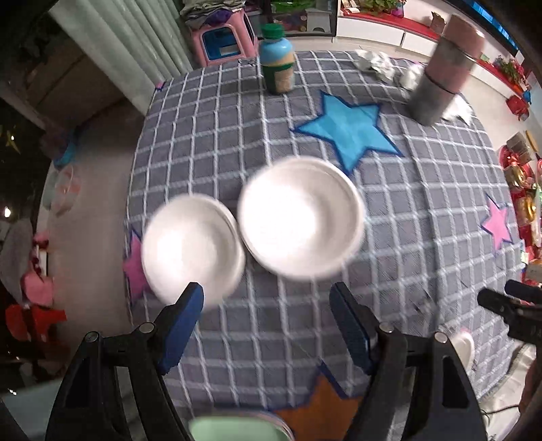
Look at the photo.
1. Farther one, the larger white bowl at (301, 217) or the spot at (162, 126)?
The spot at (162, 126).
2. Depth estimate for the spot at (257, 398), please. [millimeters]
Approximately 233 mm.
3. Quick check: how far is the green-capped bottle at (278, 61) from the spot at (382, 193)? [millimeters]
Approximately 257 mm.
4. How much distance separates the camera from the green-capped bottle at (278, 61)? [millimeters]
Approximately 244 mm.
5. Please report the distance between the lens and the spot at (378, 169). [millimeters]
Approximately 267 mm.
